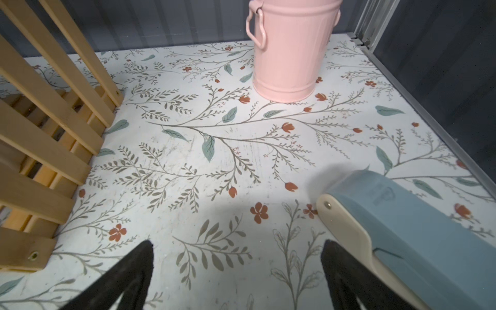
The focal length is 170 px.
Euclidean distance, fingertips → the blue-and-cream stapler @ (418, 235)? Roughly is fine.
Approximately 0.10 m
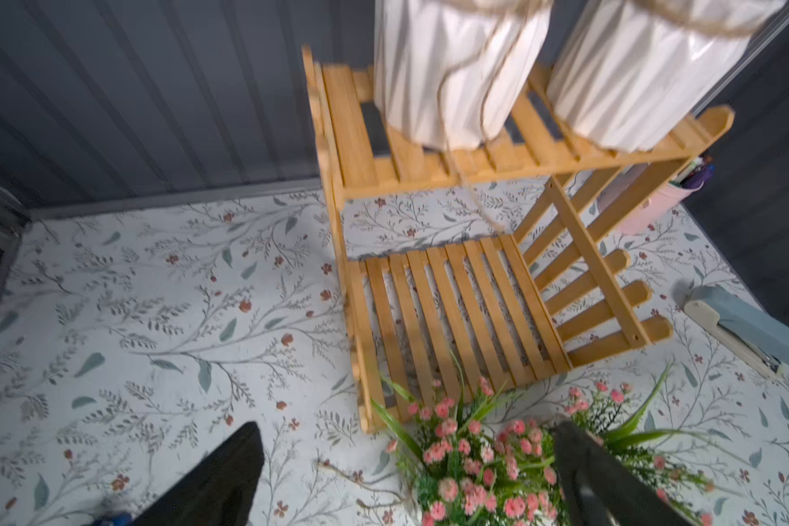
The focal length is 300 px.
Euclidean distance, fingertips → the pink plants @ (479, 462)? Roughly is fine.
Approximately 0.17 m
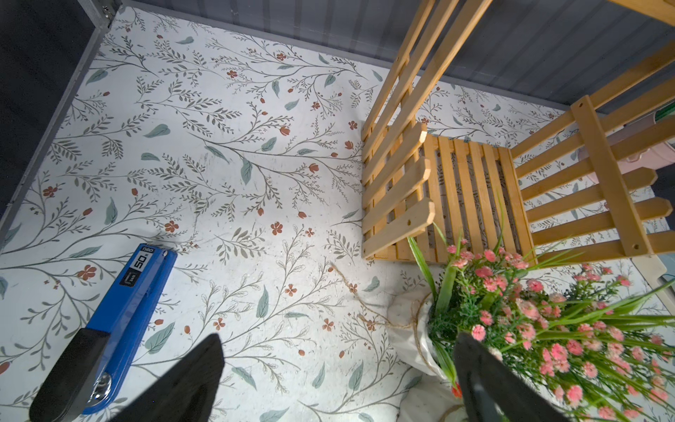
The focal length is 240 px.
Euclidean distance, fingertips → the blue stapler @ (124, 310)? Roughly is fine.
Approximately 0.24 m
